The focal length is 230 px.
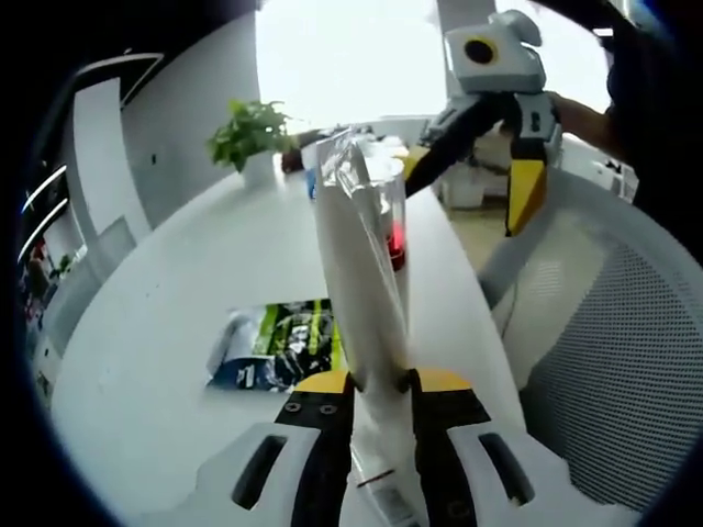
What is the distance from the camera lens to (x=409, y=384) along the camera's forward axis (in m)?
0.103

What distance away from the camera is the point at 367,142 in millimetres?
986

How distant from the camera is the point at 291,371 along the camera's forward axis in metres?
0.196

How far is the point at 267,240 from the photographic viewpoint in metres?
0.404

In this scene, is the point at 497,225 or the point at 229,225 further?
the point at 497,225

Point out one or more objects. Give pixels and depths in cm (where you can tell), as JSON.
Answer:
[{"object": "table", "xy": [165, 329]}, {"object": "white tube", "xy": [368, 296], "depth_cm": 7.2}]

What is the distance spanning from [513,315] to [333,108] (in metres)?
2.215

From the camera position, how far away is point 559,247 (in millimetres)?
183

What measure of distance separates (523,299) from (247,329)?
0.318m

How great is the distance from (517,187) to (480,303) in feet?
0.495

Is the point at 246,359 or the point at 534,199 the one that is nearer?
the point at 534,199

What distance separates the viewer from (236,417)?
0.513 ft

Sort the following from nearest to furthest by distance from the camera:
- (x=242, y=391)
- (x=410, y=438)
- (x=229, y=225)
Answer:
(x=410, y=438) < (x=242, y=391) < (x=229, y=225)

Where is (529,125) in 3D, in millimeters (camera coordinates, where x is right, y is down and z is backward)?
(113, -106, -117)

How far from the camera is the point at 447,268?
0.294 m

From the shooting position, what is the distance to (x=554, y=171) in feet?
0.576

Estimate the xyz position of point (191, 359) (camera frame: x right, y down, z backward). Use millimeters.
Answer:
(-224, 109, -204)

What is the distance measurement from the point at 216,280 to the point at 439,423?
15.30 inches
